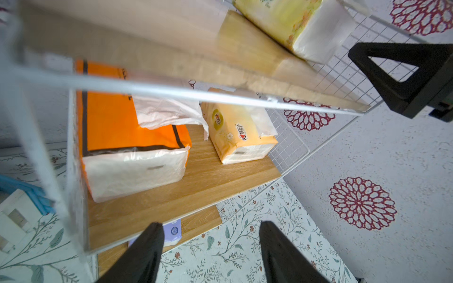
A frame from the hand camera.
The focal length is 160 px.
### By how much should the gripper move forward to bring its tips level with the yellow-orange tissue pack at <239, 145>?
Around 5.3 in to go.

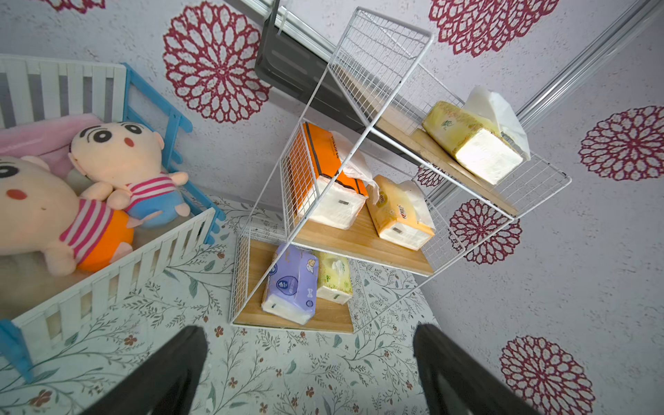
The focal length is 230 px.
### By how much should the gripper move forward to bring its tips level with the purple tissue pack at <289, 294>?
Around 10.6 in to go.

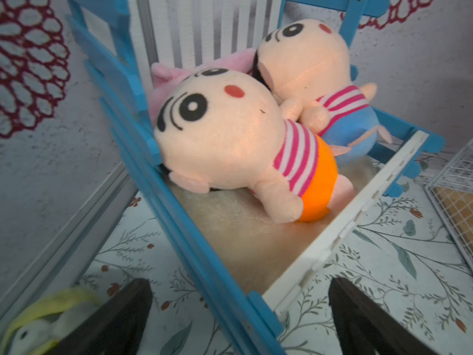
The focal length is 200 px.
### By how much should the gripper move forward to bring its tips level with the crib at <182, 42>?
Around 8.7 in to go.

